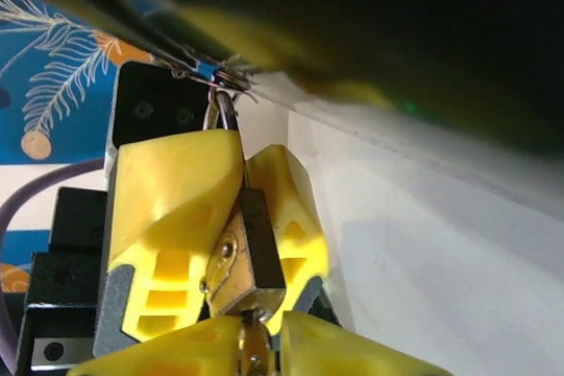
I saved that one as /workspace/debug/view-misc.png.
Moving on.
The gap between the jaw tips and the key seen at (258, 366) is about 1 centimetre.
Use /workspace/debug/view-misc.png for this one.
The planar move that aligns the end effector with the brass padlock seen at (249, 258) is 0 centimetres to the left and 2 centimetres up.
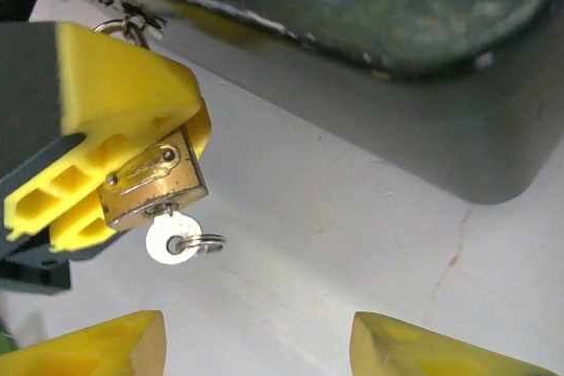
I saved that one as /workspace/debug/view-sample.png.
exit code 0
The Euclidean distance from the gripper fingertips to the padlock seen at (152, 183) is 5 centimetres.
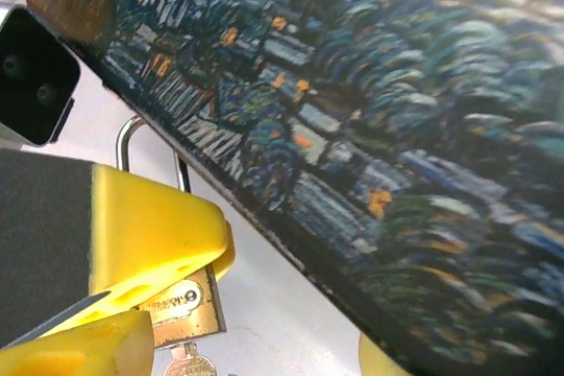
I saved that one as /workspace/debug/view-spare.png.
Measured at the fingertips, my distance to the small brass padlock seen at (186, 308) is 3 centimetres.
